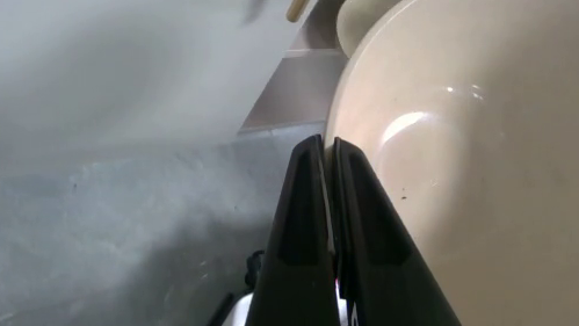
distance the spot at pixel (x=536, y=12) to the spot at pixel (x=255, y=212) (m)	0.738
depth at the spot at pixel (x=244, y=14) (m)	0.341
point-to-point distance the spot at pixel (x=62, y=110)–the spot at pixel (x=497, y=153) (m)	0.445
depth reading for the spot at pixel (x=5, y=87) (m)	0.356
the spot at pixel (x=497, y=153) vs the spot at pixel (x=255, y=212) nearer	spot at pixel (x=497, y=153)
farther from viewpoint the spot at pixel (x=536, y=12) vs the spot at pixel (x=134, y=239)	spot at pixel (x=134, y=239)
